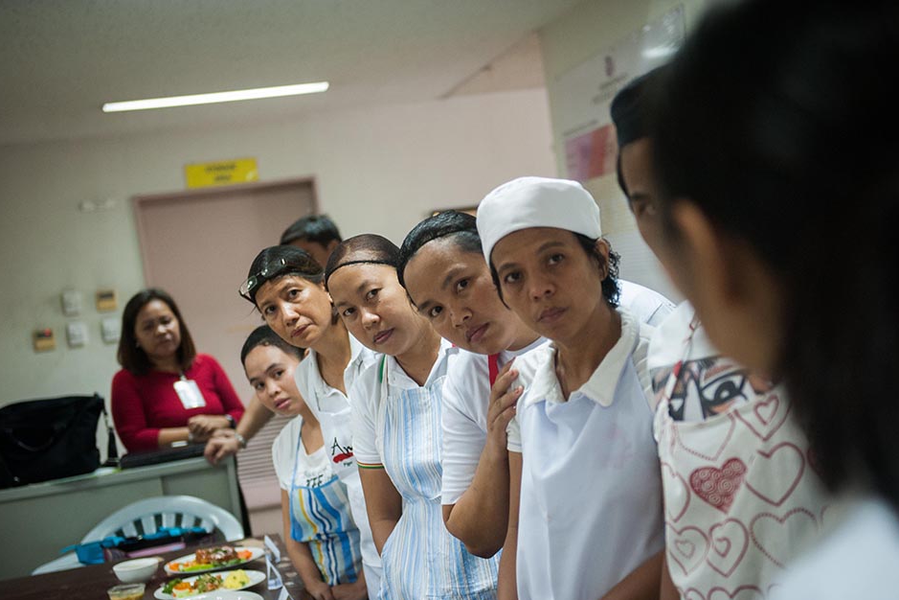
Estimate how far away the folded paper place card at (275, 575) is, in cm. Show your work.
Edges: (268, 556), (269, 590)
Actual size ≈ 9.1 cm
Size in pixels = sqrt((269 - 268)^2 + (590 - 556)^2) = 34 px
Focal length ≈ 890 px
Distance = focal length * actual size / size in pixels = 890 * 9.1 / 34 = 238.2 cm
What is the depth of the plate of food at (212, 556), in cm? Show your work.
Edges: (164, 567), (264, 551)
Actual size ≈ 29.7 cm
Size in pixels = sqrt((264 - 164)^2 + (567 - 551)^2) = 101 px
Distance = focal length * actual size / size in pixels = 890 * 29.7 / 101 = 261.7 cm
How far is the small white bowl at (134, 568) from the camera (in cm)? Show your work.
Edges: (112, 570), (159, 565)
Actual size ≈ 13.4 cm
Size in pixels = sqrt((159 - 112)^2 + (570 - 565)^2) = 47 px
Distance = focal length * actual size / size in pixels = 890 * 13.4 / 47 = 253.7 cm
